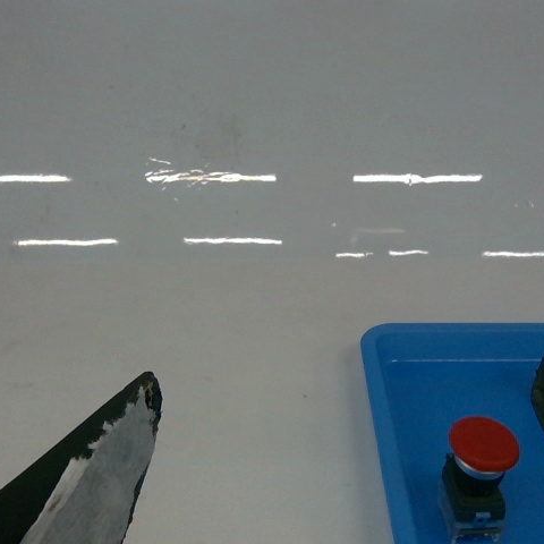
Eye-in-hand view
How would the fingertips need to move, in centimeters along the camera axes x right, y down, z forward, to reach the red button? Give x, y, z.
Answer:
(8.5, 6.5, 15.8)
